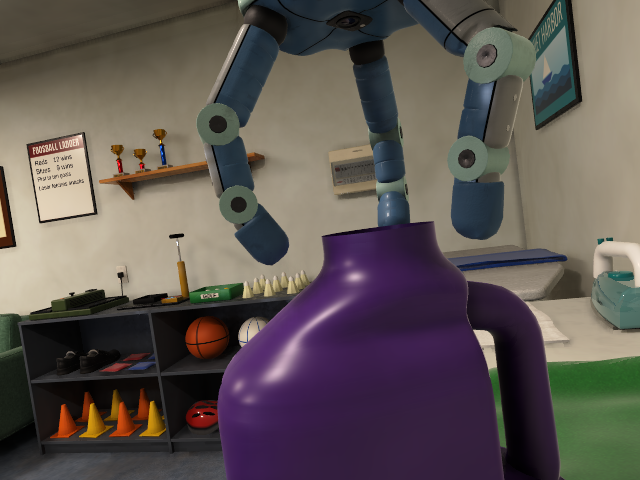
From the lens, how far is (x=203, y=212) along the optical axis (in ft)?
8.715

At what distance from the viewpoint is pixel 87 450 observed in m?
2.467

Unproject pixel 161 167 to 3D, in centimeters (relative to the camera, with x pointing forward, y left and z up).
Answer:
(257.4, 93.4, 42.7)

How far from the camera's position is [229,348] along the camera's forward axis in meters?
2.604

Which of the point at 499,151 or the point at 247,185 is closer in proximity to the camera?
the point at 499,151

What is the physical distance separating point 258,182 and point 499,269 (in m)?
1.531

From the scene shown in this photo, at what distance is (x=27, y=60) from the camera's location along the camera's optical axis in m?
2.854

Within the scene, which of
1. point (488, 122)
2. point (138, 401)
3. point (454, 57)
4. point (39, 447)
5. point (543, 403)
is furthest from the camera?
point (138, 401)

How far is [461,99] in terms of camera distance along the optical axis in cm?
228.5

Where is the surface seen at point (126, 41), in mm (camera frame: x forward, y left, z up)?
(2687, 1190, 1220)

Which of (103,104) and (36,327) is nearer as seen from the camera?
(36,327)

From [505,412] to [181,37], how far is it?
9.400 feet

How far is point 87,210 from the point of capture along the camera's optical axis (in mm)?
2822

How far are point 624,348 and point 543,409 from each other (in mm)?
600

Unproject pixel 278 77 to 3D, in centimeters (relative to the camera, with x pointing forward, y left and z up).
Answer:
(249.3, 23.7, 92.7)

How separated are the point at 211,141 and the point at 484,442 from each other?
159mm

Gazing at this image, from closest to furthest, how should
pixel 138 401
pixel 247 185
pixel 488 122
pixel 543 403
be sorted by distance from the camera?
1. pixel 488 122
2. pixel 247 185
3. pixel 543 403
4. pixel 138 401

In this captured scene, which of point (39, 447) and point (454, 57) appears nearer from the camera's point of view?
point (454, 57)

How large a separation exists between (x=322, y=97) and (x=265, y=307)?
1.252 metres

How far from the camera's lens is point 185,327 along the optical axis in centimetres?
259.1

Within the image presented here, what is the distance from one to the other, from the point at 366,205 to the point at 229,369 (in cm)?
228.0

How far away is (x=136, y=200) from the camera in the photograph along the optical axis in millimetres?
2752

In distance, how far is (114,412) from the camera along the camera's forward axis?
269.0 cm
